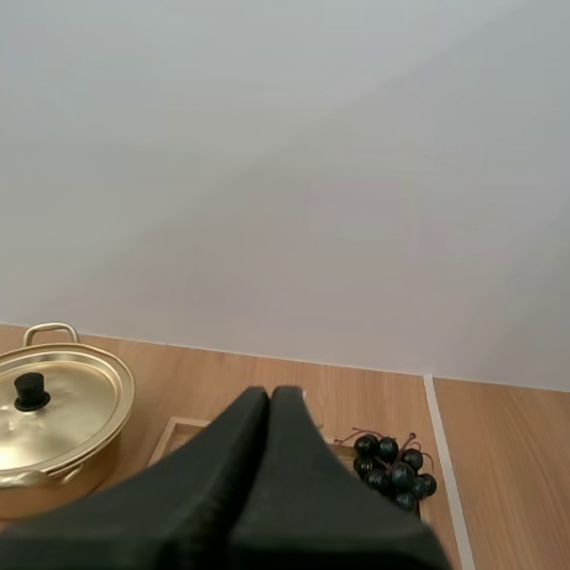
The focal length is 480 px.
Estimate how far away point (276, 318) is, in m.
0.610
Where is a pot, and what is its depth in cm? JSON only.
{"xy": [25, 428], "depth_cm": 39.8}
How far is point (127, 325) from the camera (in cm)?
62.8
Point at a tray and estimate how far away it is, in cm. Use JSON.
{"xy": [182, 428], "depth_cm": 49.2}
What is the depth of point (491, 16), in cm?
44.1
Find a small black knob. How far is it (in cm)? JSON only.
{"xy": [34, 397], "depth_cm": 41.4}
